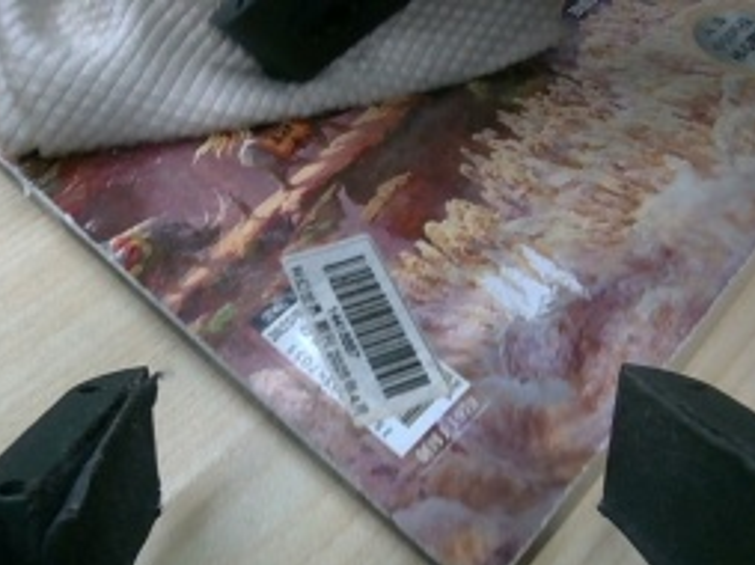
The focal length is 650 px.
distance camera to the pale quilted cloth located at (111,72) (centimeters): 13.7
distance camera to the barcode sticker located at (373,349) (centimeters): 12.2
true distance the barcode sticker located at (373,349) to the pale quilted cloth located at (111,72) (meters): 0.082
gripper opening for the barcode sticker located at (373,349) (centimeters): 1.9
